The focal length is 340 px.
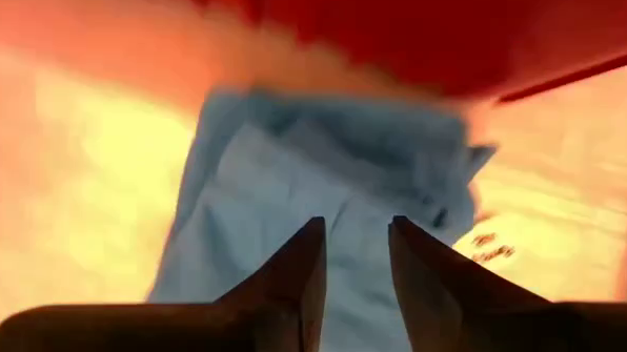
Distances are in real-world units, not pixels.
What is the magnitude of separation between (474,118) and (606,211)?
115mm

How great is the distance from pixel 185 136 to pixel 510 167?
0.687 ft

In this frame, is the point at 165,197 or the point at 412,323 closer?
the point at 412,323

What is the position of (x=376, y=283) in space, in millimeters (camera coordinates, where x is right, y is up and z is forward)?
(38, -65, 205)

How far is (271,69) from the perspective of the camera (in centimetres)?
21.0

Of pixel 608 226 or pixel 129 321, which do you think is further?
pixel 608 226

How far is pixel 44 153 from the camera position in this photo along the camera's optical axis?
0.198 m

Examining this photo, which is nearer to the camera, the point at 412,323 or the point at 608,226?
the point at 412,323

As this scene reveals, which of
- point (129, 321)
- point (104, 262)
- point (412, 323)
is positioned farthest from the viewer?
point (104, 262)

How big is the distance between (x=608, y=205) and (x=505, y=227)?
0.079m

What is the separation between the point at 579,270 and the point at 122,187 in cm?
29.9

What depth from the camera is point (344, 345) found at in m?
0.204

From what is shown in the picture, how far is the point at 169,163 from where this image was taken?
0.203 metres

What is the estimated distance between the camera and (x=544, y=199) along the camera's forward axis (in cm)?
22.4

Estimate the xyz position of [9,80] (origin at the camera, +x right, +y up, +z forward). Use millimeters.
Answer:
(-173, 55, 197)

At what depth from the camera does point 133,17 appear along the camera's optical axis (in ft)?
0.666

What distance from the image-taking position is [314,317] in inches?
3.09

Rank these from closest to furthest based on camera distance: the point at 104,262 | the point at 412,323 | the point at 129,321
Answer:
the point at 129,321, the point at 412,323, the point at 104,262

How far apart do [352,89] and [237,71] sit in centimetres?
7.2

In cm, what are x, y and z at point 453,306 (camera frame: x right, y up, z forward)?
(2.5, -2.3, 6.0)

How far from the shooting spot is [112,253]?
0.652 ft

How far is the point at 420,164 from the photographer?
21.1cm

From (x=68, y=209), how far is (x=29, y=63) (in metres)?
0.087
